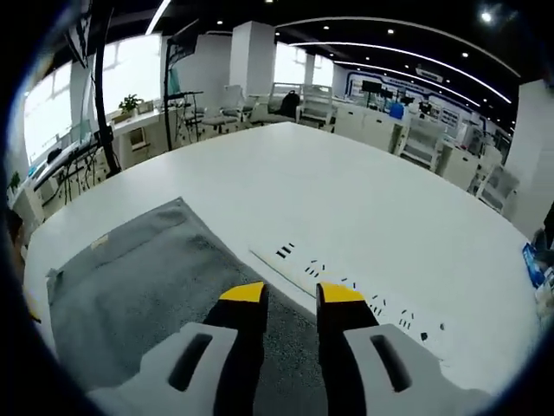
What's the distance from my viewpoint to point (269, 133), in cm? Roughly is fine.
64 cm.

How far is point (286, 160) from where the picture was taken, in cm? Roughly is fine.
43 cm.

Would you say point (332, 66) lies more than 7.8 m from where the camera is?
No.

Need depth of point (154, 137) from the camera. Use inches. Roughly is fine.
59 in.

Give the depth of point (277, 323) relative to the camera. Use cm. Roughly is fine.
14 cm.

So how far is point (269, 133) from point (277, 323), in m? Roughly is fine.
0.62 m.

